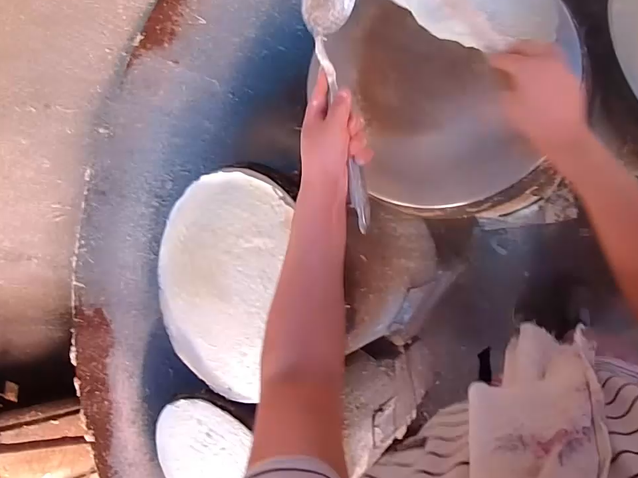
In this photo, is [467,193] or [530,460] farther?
[467,193]

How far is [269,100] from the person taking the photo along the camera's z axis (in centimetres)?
91.5

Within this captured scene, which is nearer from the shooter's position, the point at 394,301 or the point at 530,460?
the point at 530,460

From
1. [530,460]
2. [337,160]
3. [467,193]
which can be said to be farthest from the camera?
[467,193]

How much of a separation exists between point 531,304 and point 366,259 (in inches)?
30.03

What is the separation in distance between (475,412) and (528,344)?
0.379 feet

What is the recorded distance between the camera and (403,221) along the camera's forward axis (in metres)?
0.86

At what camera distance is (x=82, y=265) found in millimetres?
697

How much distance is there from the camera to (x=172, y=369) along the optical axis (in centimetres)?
94.1

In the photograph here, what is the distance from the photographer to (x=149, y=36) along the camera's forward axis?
23.78 inches

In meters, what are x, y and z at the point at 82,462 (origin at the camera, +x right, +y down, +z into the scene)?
(-0.920, 0.838, 1.185)

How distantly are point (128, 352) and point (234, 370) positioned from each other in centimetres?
34.6

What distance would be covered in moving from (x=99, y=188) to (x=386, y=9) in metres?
0.58

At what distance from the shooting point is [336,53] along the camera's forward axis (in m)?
0.54

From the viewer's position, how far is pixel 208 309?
66.8 centimetres

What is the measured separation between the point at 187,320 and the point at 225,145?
40.1 cm

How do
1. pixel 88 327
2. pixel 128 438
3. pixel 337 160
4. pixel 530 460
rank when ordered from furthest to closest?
pixel 128 438, pixel 88 327, pixel 337 160, pixel 530 460

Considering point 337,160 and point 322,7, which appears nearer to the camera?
point 337,160

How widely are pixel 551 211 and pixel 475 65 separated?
54.9 centimetres

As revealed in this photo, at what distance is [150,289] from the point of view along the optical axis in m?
0.86

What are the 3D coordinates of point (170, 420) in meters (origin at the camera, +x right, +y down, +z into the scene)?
(-0.310, 0.368, 0.738)

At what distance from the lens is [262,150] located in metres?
0.99

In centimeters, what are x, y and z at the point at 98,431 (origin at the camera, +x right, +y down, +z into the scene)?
(-50.6, 42.8, 74.6)
